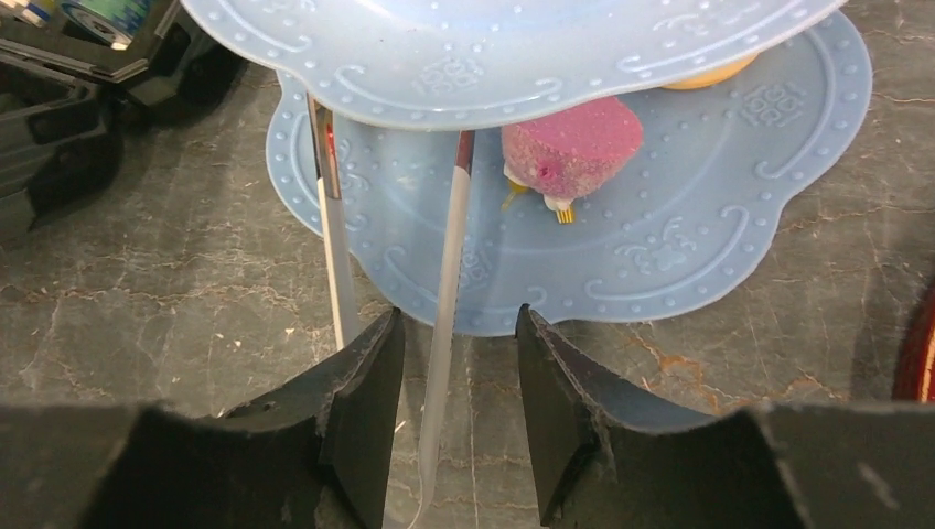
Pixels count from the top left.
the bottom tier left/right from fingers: 8.4 centimeters right
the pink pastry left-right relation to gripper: Right
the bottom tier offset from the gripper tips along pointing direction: 4.9 centimeters
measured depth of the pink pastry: 17.1 centimeters
